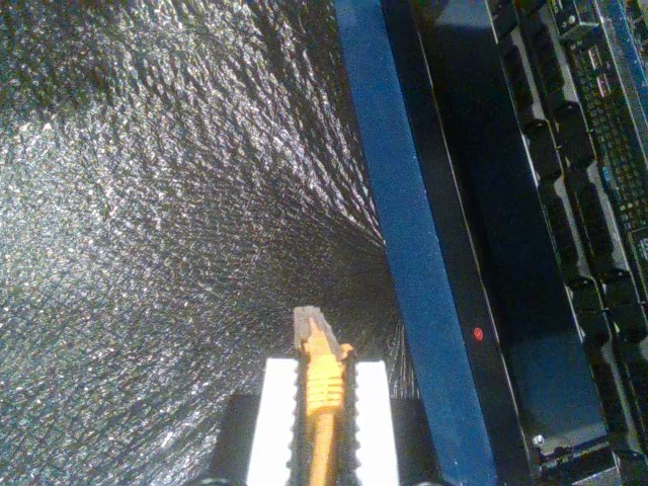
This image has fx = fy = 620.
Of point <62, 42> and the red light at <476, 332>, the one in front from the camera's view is point <62, 42>.
